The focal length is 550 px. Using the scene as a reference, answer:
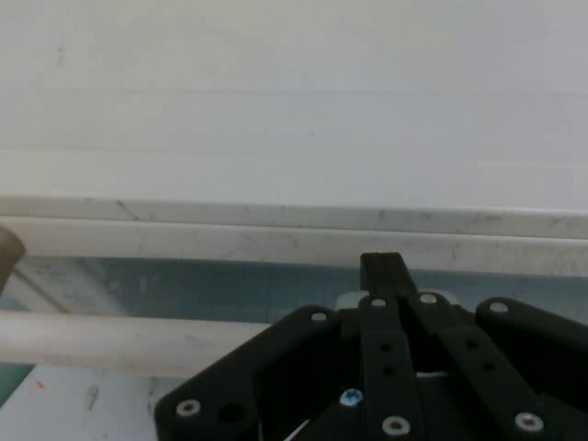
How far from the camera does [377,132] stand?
0.700 feet

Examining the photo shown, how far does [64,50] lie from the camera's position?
0.242 metres

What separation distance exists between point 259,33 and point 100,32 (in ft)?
0.230

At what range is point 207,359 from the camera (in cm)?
19.4

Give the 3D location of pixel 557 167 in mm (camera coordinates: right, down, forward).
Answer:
(94, -19, 202)

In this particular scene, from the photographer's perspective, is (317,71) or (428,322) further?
(317,71)

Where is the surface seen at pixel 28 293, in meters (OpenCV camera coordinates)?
(-0.143, 0.040, 0.302)

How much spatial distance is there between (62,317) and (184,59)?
115mm

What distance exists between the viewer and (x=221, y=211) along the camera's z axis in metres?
0.207

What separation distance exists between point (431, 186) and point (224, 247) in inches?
3.40

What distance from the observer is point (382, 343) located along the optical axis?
12.2 cm

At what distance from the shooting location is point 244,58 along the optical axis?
0.235 meters

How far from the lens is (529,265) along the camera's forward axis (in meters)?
0.223

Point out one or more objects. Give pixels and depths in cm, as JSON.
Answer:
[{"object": "handle", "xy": [111, 335], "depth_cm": 19.8}]

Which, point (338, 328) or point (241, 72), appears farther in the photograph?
point (241, 72)

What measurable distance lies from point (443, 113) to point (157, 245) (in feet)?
0.416

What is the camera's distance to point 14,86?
0.766 ft

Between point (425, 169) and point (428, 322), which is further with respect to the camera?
point (425, 169)
